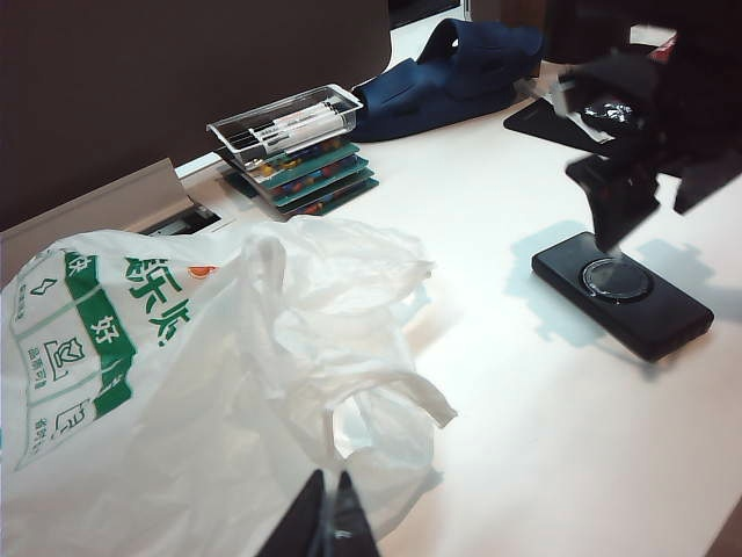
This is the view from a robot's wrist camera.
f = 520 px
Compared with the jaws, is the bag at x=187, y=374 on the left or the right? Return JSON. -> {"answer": "left"}
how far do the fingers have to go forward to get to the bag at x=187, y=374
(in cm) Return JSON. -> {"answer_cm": 15.2}
